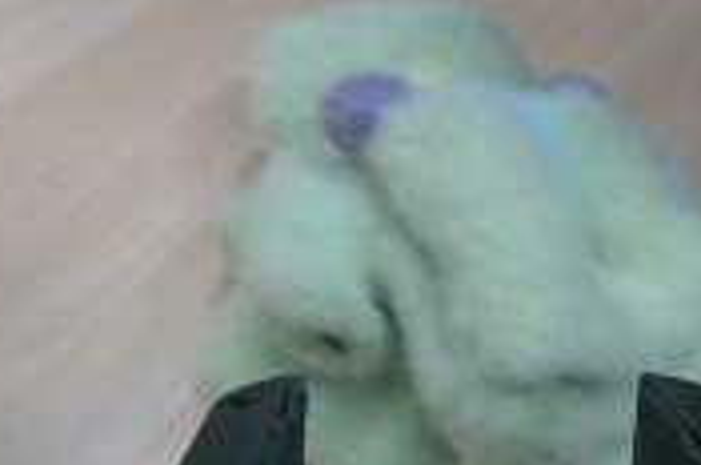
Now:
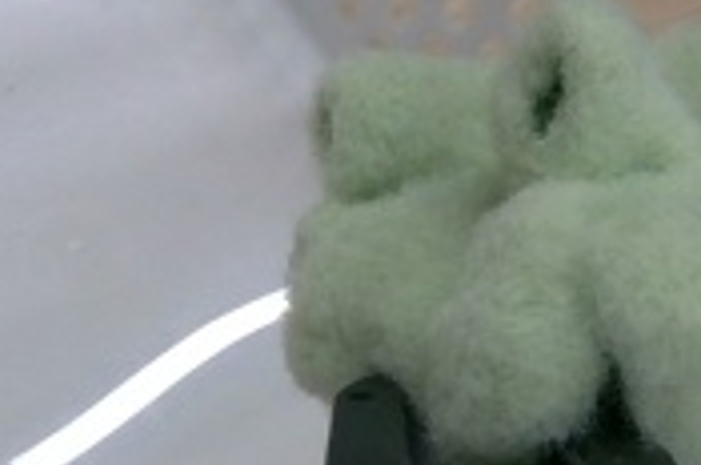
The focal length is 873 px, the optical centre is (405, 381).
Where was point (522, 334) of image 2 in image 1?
moved
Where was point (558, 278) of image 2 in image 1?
moved
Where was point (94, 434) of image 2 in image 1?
out of view
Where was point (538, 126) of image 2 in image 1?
moved
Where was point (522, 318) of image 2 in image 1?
moved
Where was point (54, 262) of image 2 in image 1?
out of view
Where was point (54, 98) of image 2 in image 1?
out of view
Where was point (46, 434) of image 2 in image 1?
out of view
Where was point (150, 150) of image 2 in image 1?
out of view
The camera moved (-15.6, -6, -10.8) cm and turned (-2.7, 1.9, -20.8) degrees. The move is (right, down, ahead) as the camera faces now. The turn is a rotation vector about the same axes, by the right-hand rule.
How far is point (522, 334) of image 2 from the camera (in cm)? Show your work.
Same point in image 1: it moved, so can't triangulate
Depth ≈ 7.9 cm
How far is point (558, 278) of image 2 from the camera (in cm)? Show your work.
Same point in image 1: it moved, so can't triangulate
Depth ≈ 8.0 cm
